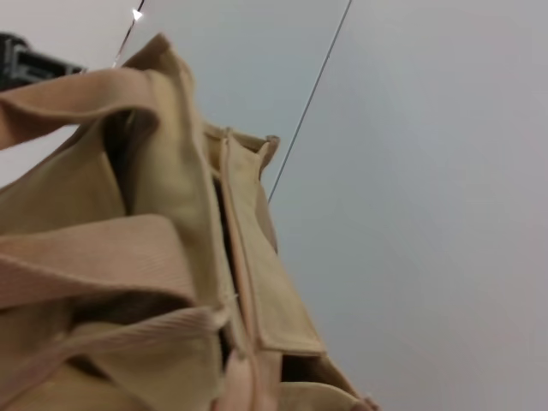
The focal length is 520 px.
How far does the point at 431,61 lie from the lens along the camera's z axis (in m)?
0.669

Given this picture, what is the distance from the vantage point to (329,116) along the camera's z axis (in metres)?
0.708

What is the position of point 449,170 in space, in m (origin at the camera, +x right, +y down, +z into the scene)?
(0.202, -0.043, 0.620)

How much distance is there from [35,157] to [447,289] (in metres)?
0.670

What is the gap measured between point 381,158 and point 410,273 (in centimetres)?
15.1

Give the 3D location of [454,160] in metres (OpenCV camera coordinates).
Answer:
(0.208, -0.055, 0.621)

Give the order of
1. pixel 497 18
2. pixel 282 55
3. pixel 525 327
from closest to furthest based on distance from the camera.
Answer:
pixel 525 327 < pixel 497 18 < pixel 282 55

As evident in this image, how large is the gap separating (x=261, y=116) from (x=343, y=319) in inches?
12.42

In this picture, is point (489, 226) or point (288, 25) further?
point (288, 25)

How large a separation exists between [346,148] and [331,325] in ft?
0.753

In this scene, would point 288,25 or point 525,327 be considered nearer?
point 525,327

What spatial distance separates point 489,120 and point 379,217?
171 millimetres

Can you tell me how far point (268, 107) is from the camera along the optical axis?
0.753 metres

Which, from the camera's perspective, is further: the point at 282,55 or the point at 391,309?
the point at 282,55

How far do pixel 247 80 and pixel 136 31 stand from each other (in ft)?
0.903

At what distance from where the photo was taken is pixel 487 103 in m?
0.624

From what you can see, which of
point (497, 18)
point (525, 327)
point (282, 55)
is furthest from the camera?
point (282, 55)

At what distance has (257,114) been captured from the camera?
75.8cm

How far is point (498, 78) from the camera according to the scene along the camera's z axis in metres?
0.626

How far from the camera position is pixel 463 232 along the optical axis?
1.948 ft

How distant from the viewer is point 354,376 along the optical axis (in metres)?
0.603

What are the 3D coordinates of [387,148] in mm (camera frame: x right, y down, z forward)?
(137, -74, 660)

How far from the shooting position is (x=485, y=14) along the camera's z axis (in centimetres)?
65.6
